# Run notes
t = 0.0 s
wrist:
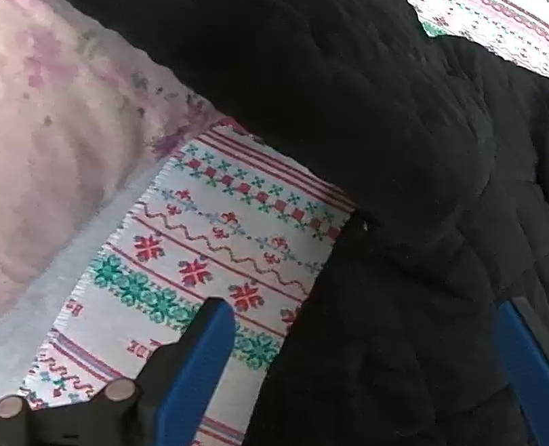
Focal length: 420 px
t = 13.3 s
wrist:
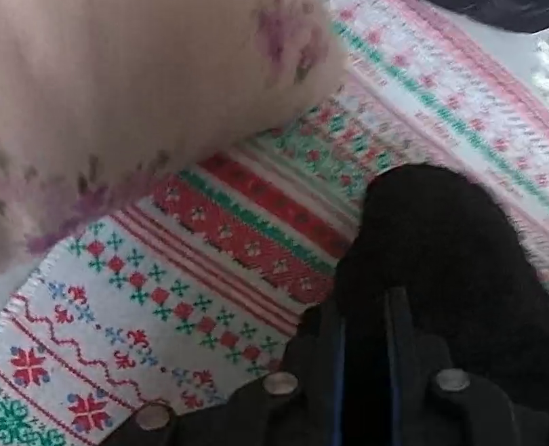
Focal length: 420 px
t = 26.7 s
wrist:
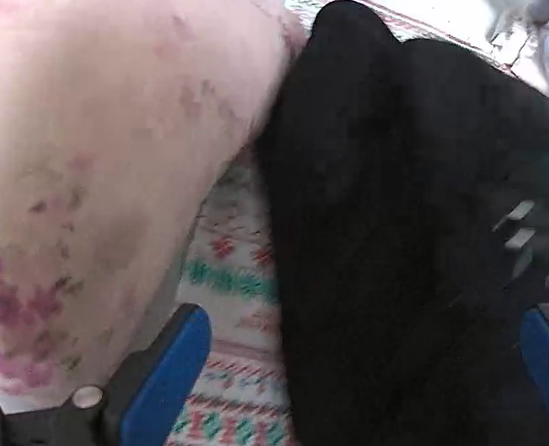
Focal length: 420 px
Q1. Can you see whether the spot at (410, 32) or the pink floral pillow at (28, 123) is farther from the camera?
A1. the spot at (410, 32)

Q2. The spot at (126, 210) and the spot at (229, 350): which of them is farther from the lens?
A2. the spot at (229, 350)

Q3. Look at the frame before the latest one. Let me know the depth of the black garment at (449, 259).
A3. 6.5 inches

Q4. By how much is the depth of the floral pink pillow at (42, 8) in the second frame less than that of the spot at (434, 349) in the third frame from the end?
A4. 3.4 inches

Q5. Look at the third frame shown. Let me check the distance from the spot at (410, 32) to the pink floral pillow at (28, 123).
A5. 20.2 inches

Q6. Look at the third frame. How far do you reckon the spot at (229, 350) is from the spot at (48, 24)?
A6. 7.4 inches

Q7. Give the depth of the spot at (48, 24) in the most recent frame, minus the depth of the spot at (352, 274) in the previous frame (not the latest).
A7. -1.6 inches

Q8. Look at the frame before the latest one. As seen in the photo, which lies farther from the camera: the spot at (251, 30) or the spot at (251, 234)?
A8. the spot at (251, 234)

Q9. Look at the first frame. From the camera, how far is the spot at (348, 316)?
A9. 6.5 inches

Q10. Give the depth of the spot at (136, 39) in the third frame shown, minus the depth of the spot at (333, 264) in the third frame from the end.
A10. -1.1 inches

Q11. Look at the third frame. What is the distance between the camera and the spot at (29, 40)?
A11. 4.9 inches

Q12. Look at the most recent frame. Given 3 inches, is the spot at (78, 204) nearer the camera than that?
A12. no

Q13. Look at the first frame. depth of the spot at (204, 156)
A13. 9.1 inches

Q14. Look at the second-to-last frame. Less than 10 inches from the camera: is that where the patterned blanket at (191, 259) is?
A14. yes

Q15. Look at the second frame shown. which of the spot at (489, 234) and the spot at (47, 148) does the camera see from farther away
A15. the spot at (489, 234)

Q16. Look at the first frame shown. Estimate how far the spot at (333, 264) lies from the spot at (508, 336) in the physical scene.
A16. 3.9 inches

